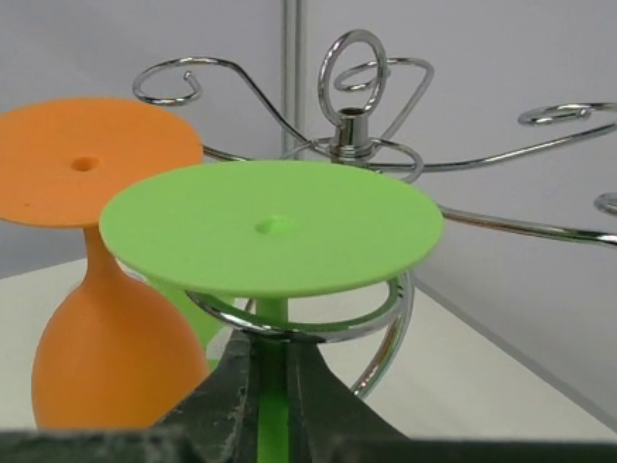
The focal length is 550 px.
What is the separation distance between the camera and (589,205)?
528 millimetres

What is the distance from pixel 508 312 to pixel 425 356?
0.389ft

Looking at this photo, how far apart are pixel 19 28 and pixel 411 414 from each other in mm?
647

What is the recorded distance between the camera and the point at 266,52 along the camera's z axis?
0.872 metres

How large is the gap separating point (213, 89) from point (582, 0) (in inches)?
20.51

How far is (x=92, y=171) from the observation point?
0.170 m

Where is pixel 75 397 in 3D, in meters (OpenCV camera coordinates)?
(-0.090, 0.064, 0.203)

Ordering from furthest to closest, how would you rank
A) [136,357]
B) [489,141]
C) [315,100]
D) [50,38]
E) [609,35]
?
1. [315,100]
2. [50,38]
3. [489,141]
4. [609,35]
5. [136,357]

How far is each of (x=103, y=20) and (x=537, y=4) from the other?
1.720ft

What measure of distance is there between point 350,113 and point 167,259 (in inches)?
5.11

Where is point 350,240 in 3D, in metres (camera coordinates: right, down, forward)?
(0.009, 0.002, 0.114)

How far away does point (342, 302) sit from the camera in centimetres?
68.8

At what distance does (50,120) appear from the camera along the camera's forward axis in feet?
0.606

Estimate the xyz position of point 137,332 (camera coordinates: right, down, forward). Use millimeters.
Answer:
(-67, 40, 210)

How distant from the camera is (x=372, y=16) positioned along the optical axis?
0.728m

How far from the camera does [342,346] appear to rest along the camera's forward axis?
24.09 inches

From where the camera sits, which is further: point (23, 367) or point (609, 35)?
point (23, 367)

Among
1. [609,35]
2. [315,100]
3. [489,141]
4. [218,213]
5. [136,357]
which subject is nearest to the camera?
[218,213]

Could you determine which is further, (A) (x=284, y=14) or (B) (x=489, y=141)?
(A) (x=284, y=14)

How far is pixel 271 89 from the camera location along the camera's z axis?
2.966 feet

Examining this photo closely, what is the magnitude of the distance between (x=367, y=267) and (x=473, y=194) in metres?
0.576

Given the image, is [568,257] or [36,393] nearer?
[36,393]

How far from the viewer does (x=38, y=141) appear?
176 millimetres
